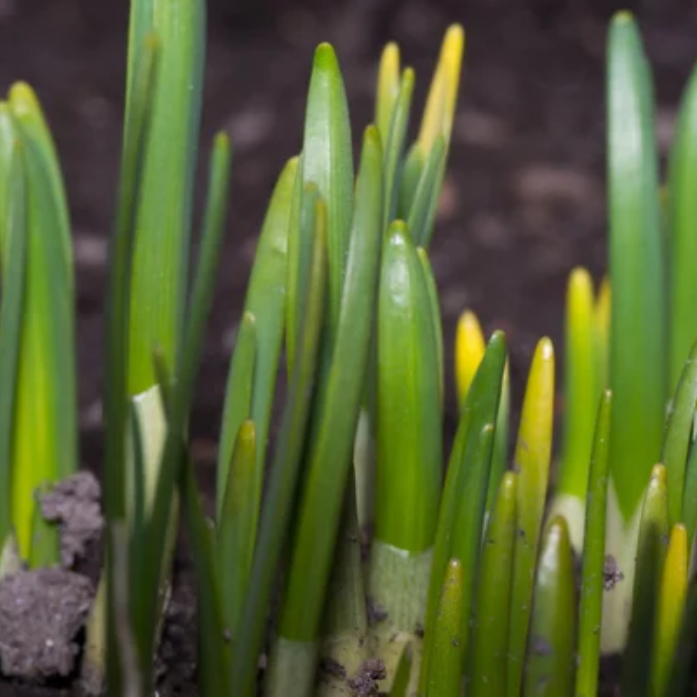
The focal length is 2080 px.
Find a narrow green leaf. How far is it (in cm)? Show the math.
Pixel: (117, 352)
Opposite edges: (112, 687), (133, 13)
Size in pixels = sqrt((133 - 112)^2 + (687 - 13)^2) = 674 px
Physical size: about 10.0 cm
Depth = focal length * physical size / size in pixels = 2080 * 10.0 / 674 = 30.9 cm
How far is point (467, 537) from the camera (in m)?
0.33
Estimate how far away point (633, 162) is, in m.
0.38
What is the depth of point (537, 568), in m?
0.33
